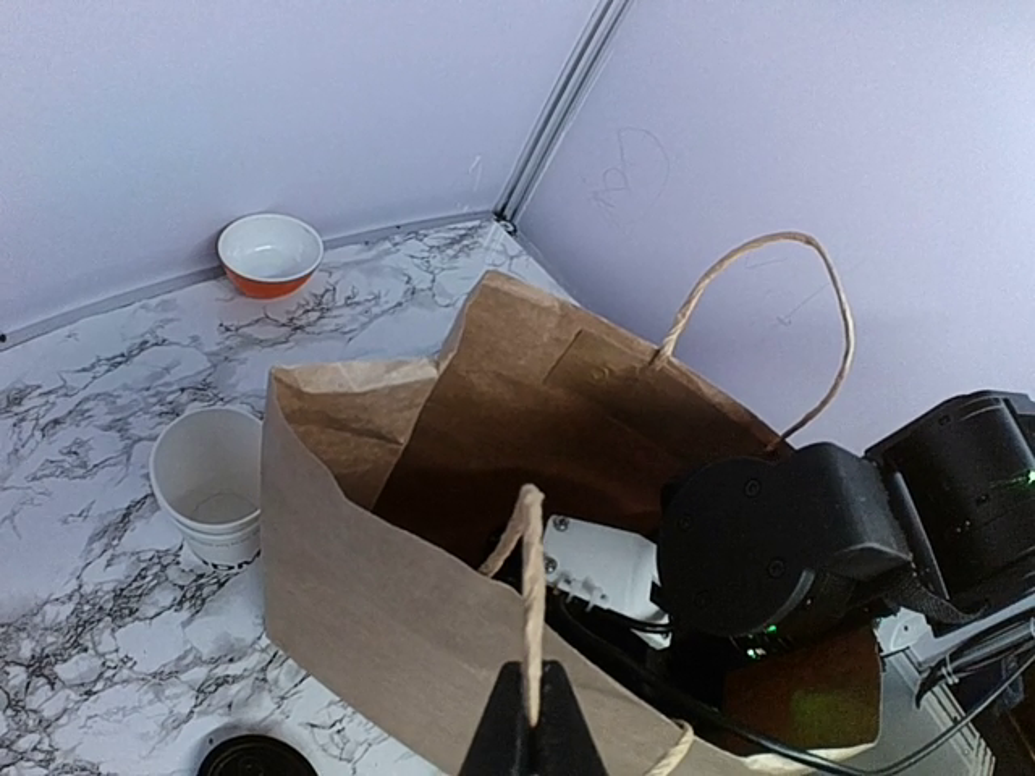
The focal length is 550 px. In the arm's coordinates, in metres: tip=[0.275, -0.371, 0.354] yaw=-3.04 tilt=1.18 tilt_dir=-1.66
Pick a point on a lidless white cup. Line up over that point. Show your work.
Lidless white cup: at (211, 482)
Spot straight below the gripper: (342, 748)
Offset right in the image ~ -0.133 m
Offset up in the image ~ 0.165 m
Image right, in the arm's axes = (cos(yaw), sin(yaw)) = (cos(-3.04), sin(-3.04)) = (-0.995, -0.101)
Image up, in the arm's axes = (-sin(yaw), cos(yaw)) = (0.101, -0.995)
Move = offset right * image right + offset up * image up = -0.133 * (-0.995, -0.101) + 0.165 * (0.101, -0.995) = (0.149, -0.151) m
Goal = tip + move = (0.275, -0.371) + (0.149, -0.151) = (0.424, -0.522) m
Length of the move = sqrt(0.149**2 + (-0.151)**2) = 0.212 m
Lined up before the move (within 0.02 m)? 0.212 >= 0.02, so no
